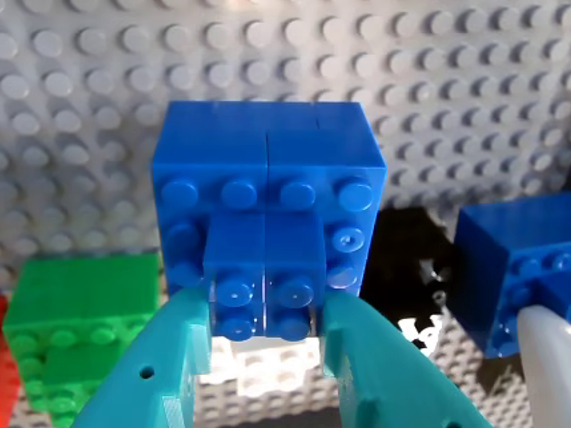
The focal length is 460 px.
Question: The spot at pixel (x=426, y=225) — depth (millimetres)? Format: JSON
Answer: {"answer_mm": 121}

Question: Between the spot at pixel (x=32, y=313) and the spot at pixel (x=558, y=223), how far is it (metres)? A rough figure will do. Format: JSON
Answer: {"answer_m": 0.12}

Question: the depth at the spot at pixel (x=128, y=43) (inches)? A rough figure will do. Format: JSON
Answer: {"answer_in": 3}

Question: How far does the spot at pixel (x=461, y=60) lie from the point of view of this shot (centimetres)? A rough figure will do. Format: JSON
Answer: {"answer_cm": 10}

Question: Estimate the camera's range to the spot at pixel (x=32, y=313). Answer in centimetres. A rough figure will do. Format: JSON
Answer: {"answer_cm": 9}

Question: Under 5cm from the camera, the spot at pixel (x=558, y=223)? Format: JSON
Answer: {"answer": false}

